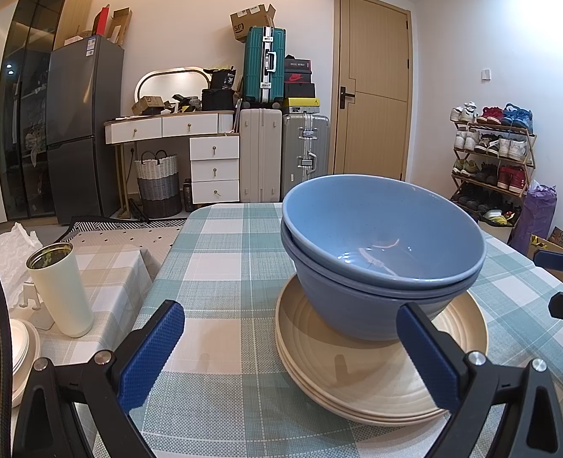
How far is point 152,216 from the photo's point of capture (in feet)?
7.203

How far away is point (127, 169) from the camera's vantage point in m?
2.260

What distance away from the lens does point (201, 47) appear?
1988 mm

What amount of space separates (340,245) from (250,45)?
2.332m

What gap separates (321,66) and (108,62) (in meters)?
2.219

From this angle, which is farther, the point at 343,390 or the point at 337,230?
the point at 337,230

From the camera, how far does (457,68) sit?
1.954 meters

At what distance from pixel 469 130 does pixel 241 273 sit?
2.551m

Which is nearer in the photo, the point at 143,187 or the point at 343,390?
the point at 343,390

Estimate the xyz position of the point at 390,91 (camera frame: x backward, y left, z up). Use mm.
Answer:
(-2724, -1371, 1752)

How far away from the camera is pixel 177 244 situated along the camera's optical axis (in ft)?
1.662

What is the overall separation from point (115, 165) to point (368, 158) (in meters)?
2.895

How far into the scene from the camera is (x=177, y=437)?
15.3 cm

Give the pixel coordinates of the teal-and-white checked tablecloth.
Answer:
(230,258)

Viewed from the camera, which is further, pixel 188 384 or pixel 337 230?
pixel 337 230

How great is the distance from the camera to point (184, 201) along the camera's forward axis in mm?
2389

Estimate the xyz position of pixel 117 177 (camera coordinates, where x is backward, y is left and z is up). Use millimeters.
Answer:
(-2180, 1660, 514)

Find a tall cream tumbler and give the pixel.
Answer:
(60, 290)

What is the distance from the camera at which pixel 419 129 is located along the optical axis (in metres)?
2.908
